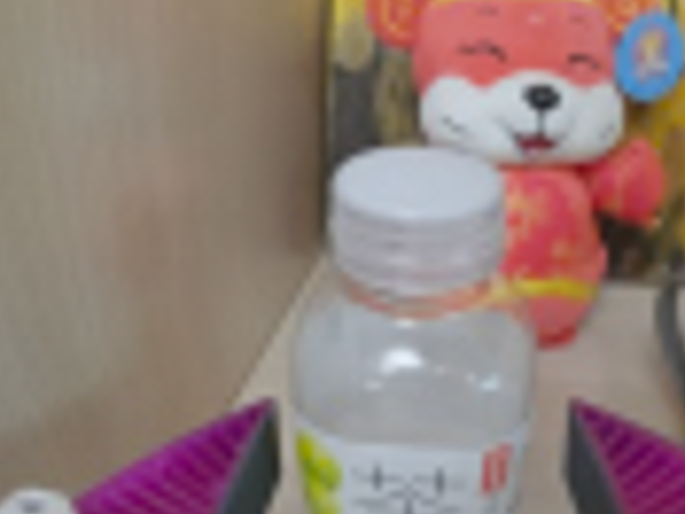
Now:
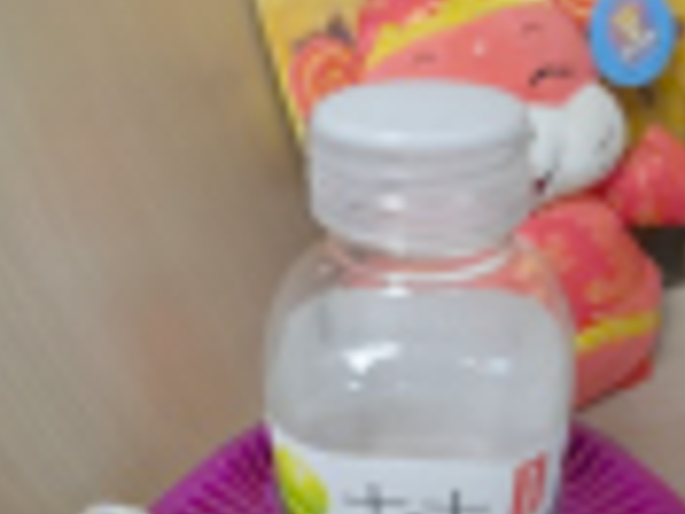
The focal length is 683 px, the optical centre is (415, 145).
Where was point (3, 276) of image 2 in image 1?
[114, 50]
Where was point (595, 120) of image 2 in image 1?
[604, 112]
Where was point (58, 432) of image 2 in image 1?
[106, 205]
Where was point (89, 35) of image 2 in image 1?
out of view
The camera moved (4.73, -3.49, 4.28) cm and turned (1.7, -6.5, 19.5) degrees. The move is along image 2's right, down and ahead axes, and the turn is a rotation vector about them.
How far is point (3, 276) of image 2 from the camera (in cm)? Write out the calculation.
Same point in image 1: (114, 50)
Lens distortion: too large to triangulate
Estimated depth ≈ 18.2 cm
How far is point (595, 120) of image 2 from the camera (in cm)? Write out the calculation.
Same point in image 1: (604, 112)
Lens distortion: small
Without the rotation = (604, 112) rotated by (-1.7, 6.5, -19.5) degrees = (669, 54)
Shift in x = 669 - 595 = 74 px
Pixels from centre = 669 - 415 = 254 px
Depth = (focal length · move right - pixels from centre · move ahead) / shift = (683 · 4.73 - 254 · 4.28) / 74 = (3230.59 - 1087.12) / 74 = 2143.47 / 74 = 29.0 cm
